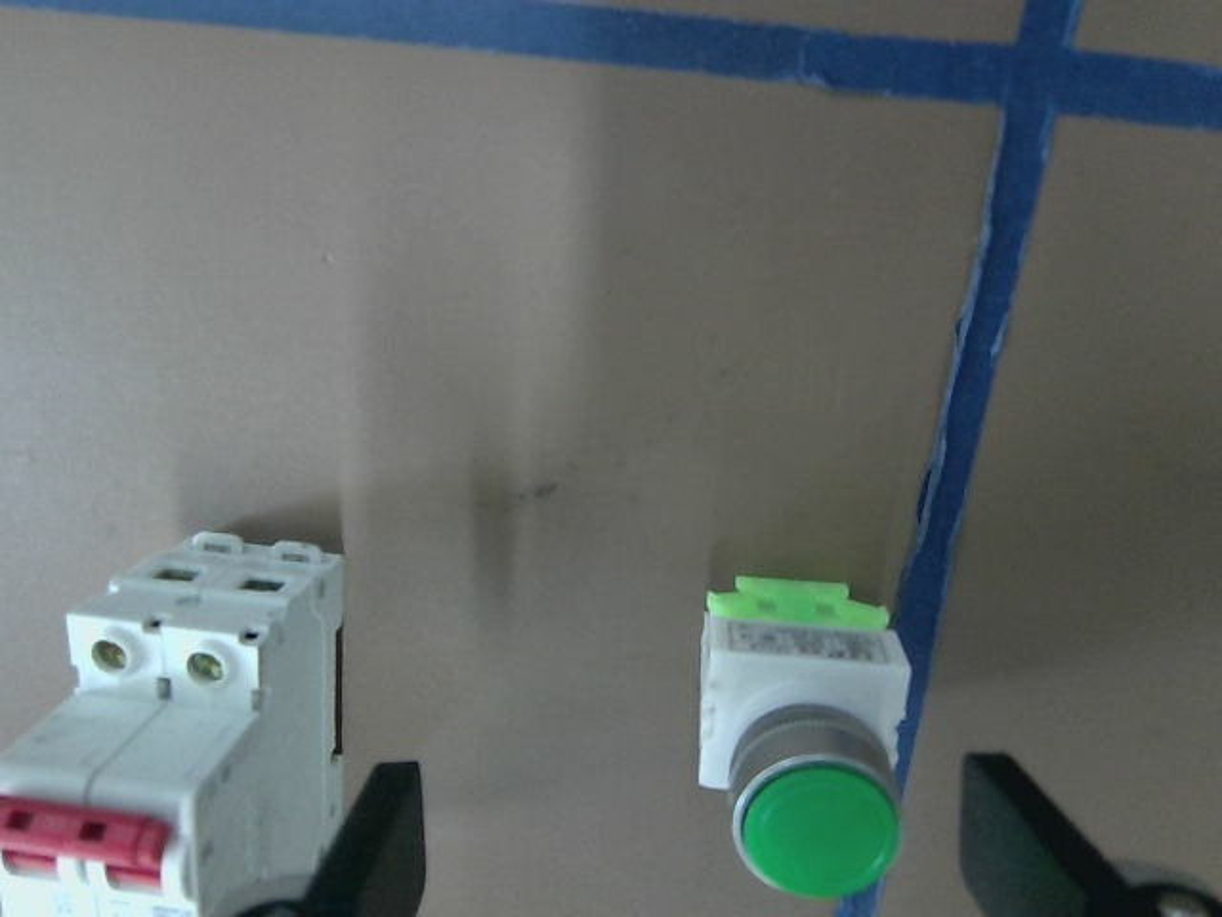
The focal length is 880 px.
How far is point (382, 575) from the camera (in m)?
0.197
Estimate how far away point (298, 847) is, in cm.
18.4
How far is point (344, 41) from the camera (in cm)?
16.4
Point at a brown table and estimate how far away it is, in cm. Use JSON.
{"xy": [573, 289], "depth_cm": 17.5}
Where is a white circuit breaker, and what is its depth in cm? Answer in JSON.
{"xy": [161, 725], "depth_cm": 15.3}
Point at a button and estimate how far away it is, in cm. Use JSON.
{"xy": [799, 736], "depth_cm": 14.4}
